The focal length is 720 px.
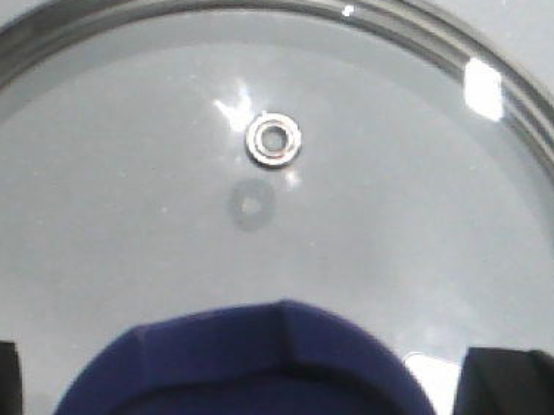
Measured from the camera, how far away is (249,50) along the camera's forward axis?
15.5 centimetres

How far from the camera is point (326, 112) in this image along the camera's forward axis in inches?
6.20

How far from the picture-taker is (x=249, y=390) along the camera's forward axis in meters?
0.11

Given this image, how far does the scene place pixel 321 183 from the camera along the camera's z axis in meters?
0.16

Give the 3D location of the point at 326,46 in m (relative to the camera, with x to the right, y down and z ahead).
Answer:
(0.010, -0.034, 0.156)

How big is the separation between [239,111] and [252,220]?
24mm

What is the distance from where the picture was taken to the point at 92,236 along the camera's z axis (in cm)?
15.6

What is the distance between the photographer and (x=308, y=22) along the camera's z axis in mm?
155

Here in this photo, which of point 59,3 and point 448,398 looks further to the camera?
point 448,398

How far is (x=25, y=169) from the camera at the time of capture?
15.4cm

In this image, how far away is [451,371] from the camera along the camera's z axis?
6.59 inches

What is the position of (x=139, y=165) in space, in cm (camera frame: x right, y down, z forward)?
(-3.0, -0.9, 15.5)

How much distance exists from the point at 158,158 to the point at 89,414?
0.07m

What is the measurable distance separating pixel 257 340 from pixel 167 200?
2.34 inches

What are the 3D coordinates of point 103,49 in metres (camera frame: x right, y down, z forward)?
(-0.037, -0.033, 0.152)

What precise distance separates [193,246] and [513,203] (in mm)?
71

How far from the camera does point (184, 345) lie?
104mm

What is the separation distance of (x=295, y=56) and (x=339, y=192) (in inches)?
1.21

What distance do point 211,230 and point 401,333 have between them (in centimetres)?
4.9
